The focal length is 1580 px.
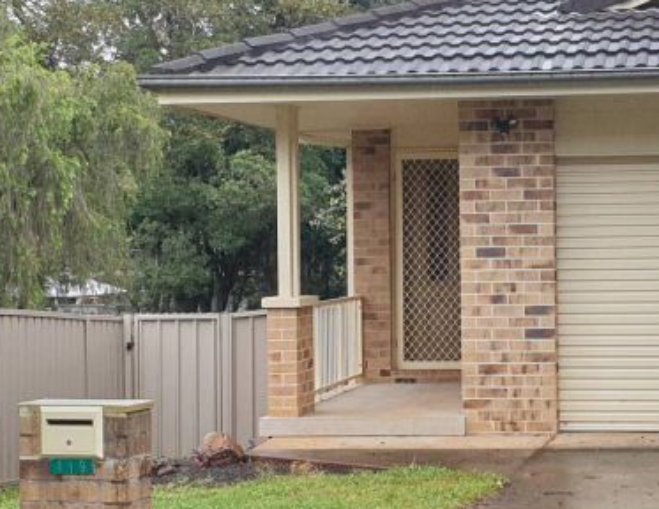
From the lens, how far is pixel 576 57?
1269 centimetres

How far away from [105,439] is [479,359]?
6.80 metres

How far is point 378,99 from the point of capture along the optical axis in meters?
13.0

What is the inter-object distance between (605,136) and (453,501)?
14.6ft

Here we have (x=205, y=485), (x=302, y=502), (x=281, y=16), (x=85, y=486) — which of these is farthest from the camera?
(x=281, y=16)

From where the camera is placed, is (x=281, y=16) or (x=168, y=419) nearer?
(x=168, y=419)

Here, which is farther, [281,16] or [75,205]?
[281,16]

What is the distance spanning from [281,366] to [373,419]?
35.9 inches

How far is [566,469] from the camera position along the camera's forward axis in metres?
11.3

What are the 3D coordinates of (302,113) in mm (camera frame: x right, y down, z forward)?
(-256, -1363, 15351)

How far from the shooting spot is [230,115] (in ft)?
46.5

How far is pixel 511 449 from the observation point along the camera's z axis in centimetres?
1246

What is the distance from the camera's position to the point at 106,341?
1615 centimetres

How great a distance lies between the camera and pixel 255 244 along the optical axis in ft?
127

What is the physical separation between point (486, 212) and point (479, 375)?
4.47 ft

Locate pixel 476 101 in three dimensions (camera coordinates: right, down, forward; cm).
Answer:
(123, -128, 1318)

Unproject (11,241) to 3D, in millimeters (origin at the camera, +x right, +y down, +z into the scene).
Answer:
(-5245, -217, 26349)

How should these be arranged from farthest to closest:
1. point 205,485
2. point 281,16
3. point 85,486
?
point 281,16 → point 205,485 → point 85,486

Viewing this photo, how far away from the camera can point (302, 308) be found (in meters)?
13.7

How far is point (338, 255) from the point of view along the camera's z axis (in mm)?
38420

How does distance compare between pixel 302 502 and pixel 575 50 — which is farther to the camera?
pixel 575 50

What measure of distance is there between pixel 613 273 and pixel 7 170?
14.5 meters

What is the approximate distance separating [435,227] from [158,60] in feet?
74.4
